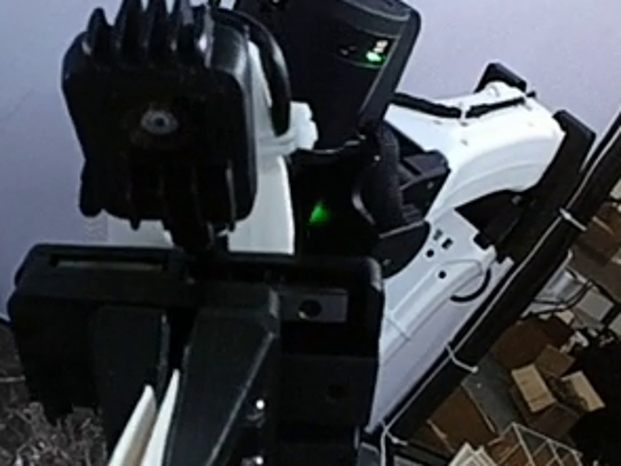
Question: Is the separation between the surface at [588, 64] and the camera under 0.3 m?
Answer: Nope

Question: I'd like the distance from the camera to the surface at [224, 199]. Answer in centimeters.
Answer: 16.1

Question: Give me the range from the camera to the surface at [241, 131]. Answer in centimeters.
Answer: 14.5

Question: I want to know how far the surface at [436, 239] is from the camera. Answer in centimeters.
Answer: 52.1

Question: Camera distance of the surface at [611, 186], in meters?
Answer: 0.738

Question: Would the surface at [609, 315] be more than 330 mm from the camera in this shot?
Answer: Yep

